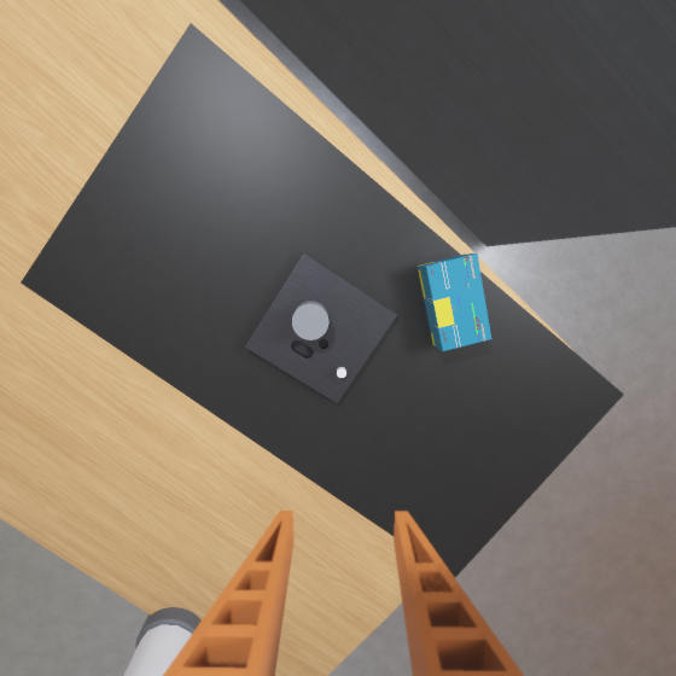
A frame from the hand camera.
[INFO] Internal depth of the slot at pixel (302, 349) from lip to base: 13 mm
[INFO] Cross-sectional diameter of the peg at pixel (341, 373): 12 mm
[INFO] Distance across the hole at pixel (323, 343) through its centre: 12 mm
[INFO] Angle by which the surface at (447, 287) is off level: 0°
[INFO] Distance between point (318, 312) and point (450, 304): 151 mm
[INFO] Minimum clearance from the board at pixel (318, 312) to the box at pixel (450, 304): 37 mm
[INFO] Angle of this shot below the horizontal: 79°
